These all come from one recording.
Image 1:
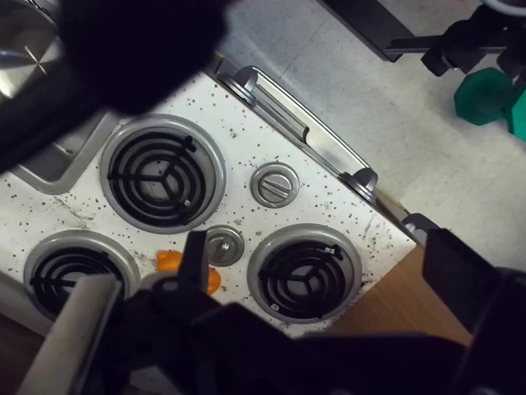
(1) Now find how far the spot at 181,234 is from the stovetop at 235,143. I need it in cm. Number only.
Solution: 12.2
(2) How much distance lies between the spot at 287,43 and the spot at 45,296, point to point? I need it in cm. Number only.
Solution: 67.5
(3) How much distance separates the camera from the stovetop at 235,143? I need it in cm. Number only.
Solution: 42.1
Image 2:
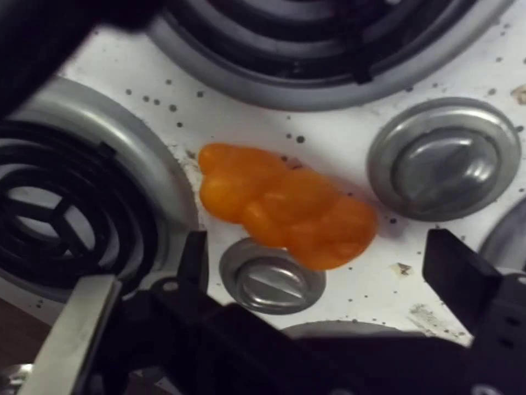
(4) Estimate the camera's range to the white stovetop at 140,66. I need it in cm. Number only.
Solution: 15.2
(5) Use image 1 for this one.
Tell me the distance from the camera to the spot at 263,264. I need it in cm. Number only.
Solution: 46.6
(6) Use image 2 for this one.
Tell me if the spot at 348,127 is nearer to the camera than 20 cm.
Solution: Yep
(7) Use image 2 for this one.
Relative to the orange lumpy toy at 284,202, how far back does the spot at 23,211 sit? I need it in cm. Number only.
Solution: 3.3
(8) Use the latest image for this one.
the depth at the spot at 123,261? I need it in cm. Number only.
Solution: 19.2
